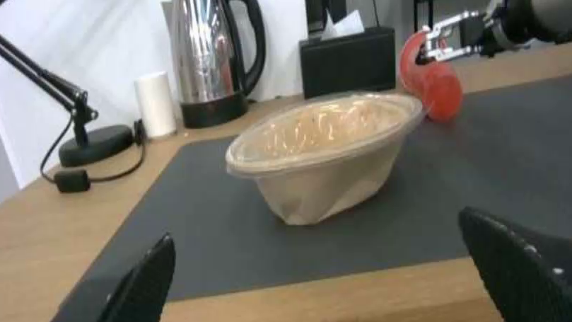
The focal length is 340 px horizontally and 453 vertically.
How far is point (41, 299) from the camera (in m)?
0.329
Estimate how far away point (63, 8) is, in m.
0.803
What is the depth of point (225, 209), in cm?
40.5
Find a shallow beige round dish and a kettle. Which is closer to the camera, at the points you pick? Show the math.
Shallow beige round dish: pixel (318, 156), depth: about 27.8 cm
Kettle: pixel (214, 82), depth: about 71.0 cm
Compare the depths: 27.8 < 71.0
Closer: shallow beige round dish
